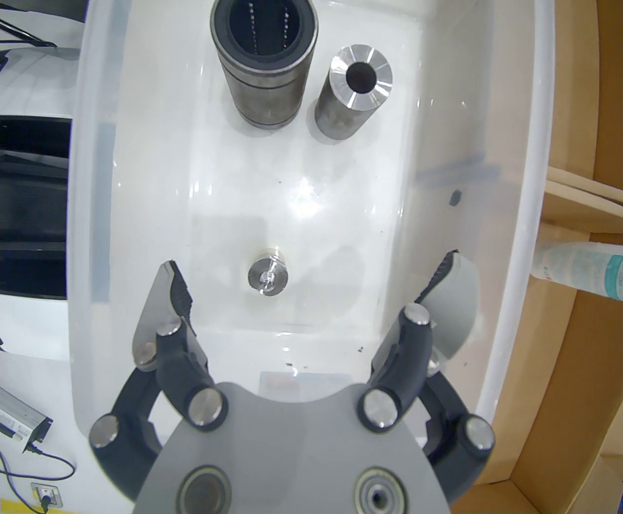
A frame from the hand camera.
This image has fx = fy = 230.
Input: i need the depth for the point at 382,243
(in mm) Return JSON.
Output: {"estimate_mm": 198}
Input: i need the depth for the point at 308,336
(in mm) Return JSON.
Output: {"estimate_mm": 203}
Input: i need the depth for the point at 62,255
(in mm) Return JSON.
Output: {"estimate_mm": 449}
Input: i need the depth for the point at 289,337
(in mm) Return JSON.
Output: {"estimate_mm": 201}
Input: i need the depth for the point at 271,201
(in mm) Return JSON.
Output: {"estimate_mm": 184}
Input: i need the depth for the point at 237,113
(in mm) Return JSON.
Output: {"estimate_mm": 173}
